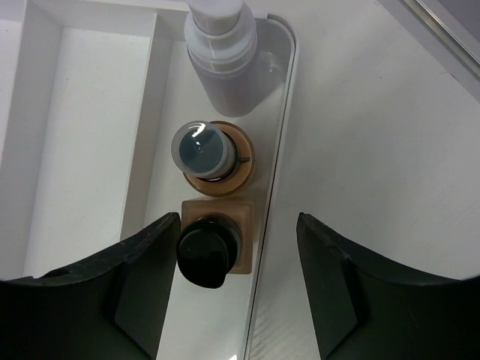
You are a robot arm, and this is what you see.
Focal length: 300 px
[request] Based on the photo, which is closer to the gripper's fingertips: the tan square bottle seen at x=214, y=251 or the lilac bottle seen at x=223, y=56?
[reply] The tan square bottle.
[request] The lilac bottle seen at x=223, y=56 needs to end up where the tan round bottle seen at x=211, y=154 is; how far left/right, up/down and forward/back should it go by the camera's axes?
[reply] Left: 0.1 inches, down: 1.5 inches, back: 0.4 inches.
